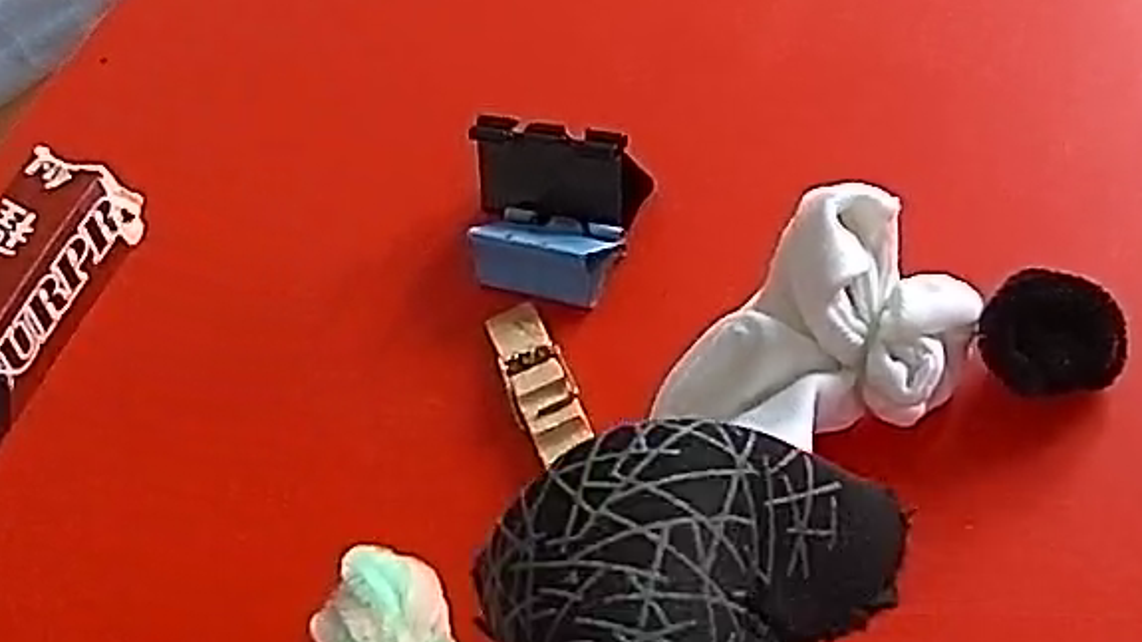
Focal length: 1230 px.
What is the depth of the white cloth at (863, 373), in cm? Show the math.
Real span ≈ 3.8 cm
Edges: (759, 293), (921, 418)
Span in pixels = √((921 - 759)² + (418 - 293)²) = 205 px
Depth = focal length · real span / span in pixels = 1230 · 3.8 / 205 = 22.8 cm
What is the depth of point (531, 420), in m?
0.256
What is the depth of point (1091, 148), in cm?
27.8
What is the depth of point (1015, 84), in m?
0.294
